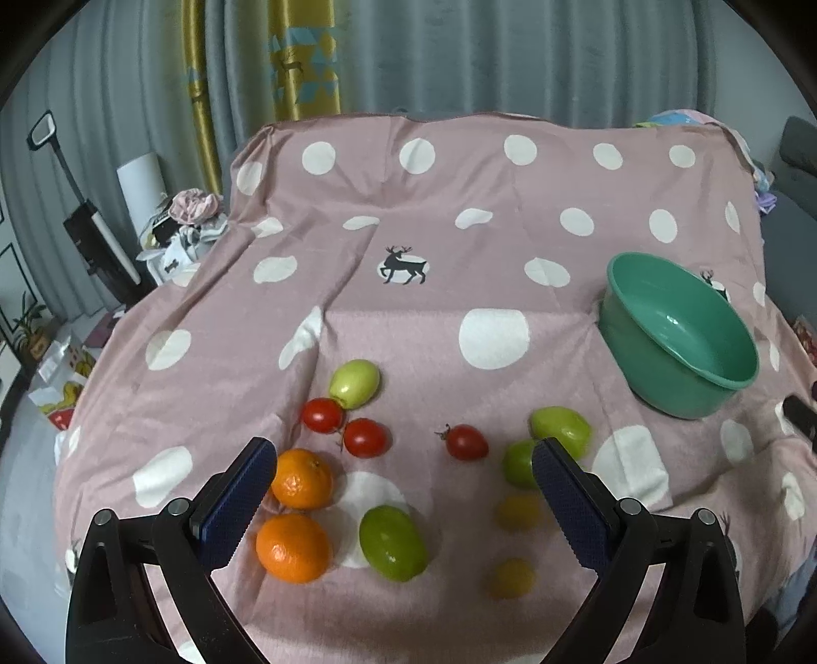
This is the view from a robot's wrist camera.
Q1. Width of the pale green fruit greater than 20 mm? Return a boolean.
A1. true

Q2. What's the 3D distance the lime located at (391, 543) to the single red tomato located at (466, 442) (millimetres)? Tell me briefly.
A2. Best guess: 87 mm.

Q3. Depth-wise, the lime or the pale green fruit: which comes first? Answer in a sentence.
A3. The lime is nearer the lens.

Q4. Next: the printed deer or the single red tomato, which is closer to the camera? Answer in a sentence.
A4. The nearer one is the single red tomato.

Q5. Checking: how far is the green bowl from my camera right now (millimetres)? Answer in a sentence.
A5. It's 285 mm away.

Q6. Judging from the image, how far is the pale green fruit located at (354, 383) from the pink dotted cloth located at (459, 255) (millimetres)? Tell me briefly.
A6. Around 272 mm, point to point.

